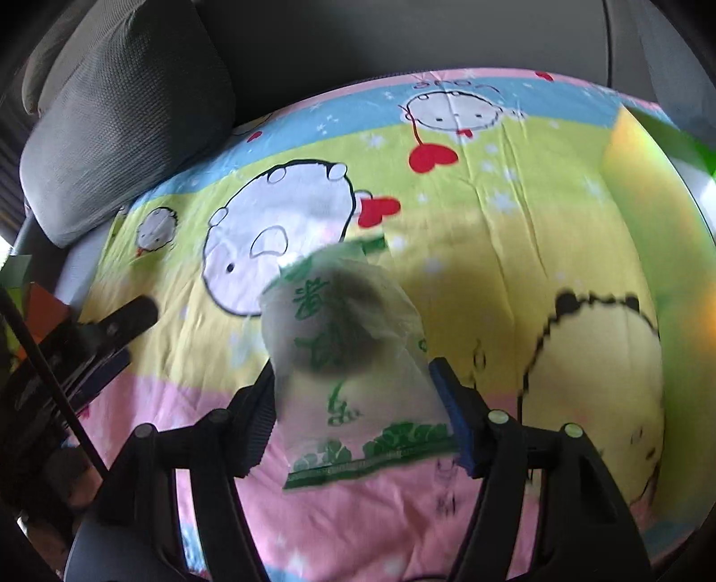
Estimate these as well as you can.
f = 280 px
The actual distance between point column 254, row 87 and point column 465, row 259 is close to 44.1 cm.
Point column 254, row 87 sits 33.6 cm from the camera.
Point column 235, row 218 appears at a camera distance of 22.0 cm.
